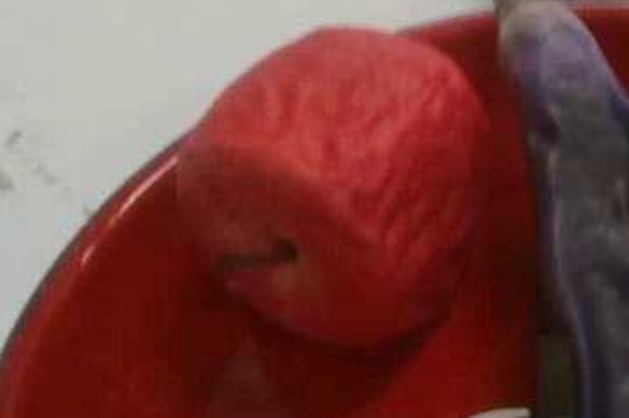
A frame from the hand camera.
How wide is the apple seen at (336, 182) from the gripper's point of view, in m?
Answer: 0.071 m
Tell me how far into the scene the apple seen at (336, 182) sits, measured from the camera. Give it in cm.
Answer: 22.9 cm
